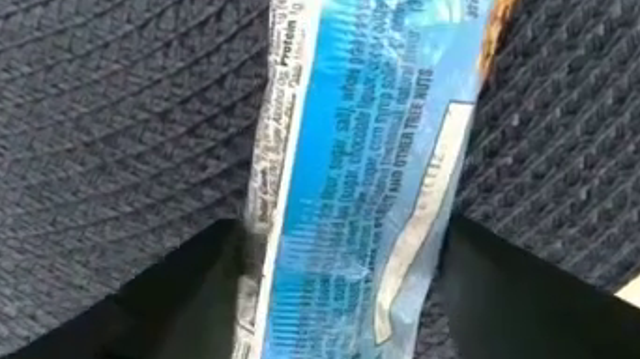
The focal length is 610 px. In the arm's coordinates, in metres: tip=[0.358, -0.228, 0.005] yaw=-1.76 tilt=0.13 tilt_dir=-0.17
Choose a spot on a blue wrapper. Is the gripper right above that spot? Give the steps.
Blue wrapper: pixel (369, 156)
Going straight down, the gripper lands at: (345, 248)
Gap right in the image ≈ 0.002 m
Gap up in the image ≈ 0.021 m
Image right, in the arm's axes = (cos(yaw), sin(yaw)) = (cos(-1.76), sin(-1.76)) = (-0.188, -0.982)
Image up, in the arm's axes = (-sin(yaw), cos(yaw)) = (0.982, -0.188)
Move = gap right × image right + gap up × image up = 0.002 × (-0.188, -0.982) + 0.021 × (0.982, -0.188) = (0.020, -0.006) m
New position = tip + move = (0.358, -0.228) + (0.020, -0.006) = (0.378, -0.234) m
Length of the move = √(0.020² + (-0.006)²) = 0.021 m
Lined up (within 0.02 m)? 0.021 ≥ 0.02, so no
